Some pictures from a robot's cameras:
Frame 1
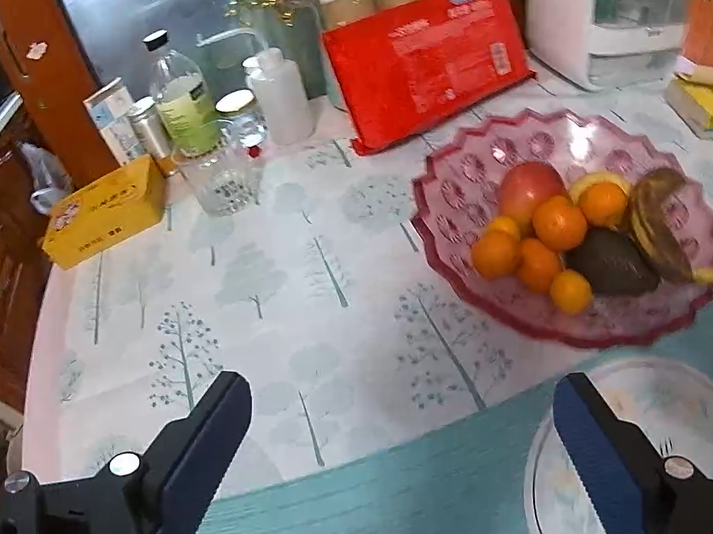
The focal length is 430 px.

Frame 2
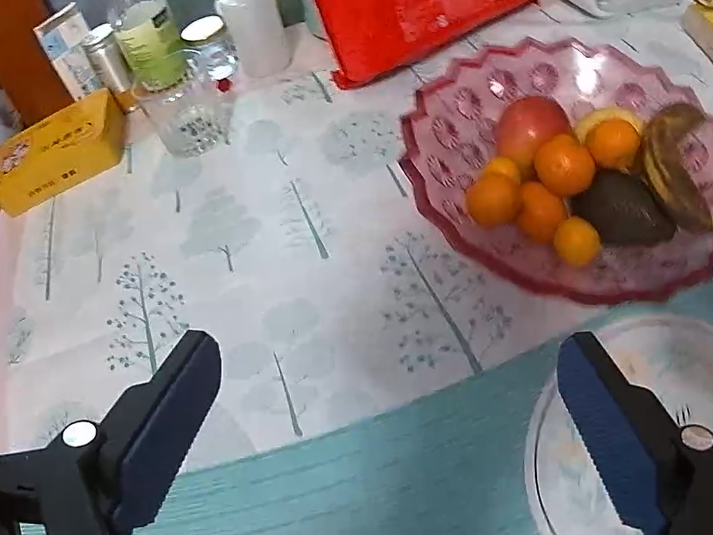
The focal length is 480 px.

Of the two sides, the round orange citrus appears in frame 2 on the right.
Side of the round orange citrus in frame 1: right.
